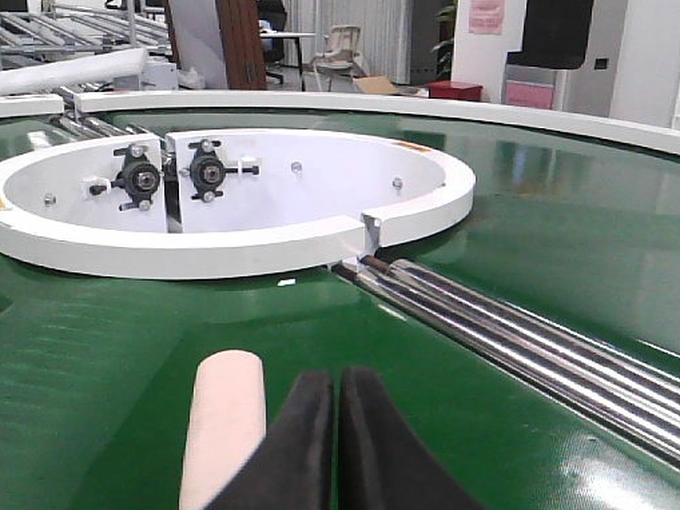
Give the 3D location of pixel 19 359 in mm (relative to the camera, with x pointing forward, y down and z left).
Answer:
(488, 77, 235)

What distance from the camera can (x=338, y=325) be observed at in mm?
552

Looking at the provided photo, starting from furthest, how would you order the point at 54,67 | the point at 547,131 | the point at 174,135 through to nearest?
the point at 54,67 → the point at 547,131 → the point at 174,135

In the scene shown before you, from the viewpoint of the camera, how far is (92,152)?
3.285 ft

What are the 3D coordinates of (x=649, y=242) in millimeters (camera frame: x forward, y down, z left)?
(774, -15, -359)

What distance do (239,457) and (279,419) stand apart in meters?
0.222

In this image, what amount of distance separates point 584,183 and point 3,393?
0.864 m

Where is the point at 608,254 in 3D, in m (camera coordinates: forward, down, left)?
(0.734, -0.001, -0.296)

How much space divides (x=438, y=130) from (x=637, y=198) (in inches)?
22.52

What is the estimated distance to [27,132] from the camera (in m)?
1.285

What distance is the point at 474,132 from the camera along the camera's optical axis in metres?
1.436

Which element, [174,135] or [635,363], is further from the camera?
[174,135]

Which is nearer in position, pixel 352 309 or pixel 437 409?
pixel 437 409

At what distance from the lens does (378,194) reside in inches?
43.11

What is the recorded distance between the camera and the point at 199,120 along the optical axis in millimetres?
1489

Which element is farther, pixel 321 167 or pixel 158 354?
pixel 321 167

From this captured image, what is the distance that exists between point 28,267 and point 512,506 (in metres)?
0.502

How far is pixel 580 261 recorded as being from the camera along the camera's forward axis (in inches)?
28.15

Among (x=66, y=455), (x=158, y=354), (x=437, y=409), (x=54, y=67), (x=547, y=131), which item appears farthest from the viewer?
(x=54, y=67)

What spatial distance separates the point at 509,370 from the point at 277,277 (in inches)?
9.74

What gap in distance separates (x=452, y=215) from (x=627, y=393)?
1.132 ft

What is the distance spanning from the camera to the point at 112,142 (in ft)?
3.381

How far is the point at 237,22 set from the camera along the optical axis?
79.24 inches
